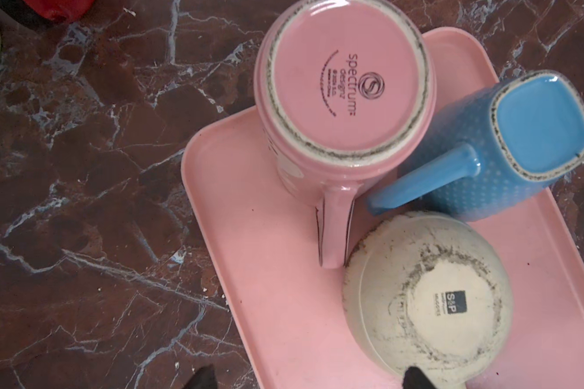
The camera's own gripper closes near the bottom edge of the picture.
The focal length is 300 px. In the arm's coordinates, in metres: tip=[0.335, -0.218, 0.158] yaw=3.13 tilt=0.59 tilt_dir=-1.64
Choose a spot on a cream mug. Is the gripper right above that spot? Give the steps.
Cream mug: at (426, 288)
Going straight down, the gripper lands at: (304, 308)
Error right in the image ≈ 0.062 m
Error up in the image ≈ 0.024 m
Image right, in the arm's axes = (cos(yaw), sin(yaw)) = (cos(3.13), sin(3.13)) = (-1.000, 0.012)
Image up, in the arm's axes = (-sin(yaw), cos(yaw)) = (-0.012, -1.000)
Move = error right · image right + error up · image up = 0.062 · (-1.000, 0.012) + 0.024 · (-0.012, -1.000) = (-0.062, -0.023) m
Target = tip + move = (0.335, -0.218) + (-0.062, -0.023) = (0.273, -0.241) m
Length of the move = √((-0.062)² + (-0.023)²) = 0.066 m
Lined up (within 0.02 m)? 0.066 ≥ 0.02, so no
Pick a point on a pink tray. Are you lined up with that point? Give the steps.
Pink tray: at (558, 378)
Going straight down, the gripper lands at: (304, 308)
Error right in the image ≈ 0.207 m
Error up in the image ≈ -0.055 m
Image right, in the arm's axes = (cos(yaw), sin(yaw)) = (cos(3.13), sin(3.13)) = (-1.000, 0.012)
Image up, in the arm's axes = (-sin(yaw), cos(yaw)) = (-0.012, -1.000)
Move = error right · image right + error up · image up = 0.207 · (-1.000, 0.012) + (-0.055) · (-0.012, -1.000) = (-0.206, 0.057) m
Target = tip + move = (0.335, -0.218) + (-0.206, 0.057) = (0.129, -0.161) m
Length of the move = √((-0.206)² + 0.057²) = 0.214 m
Lined up (within 0.02 m)? 0.214 ≥ 0.02, so no
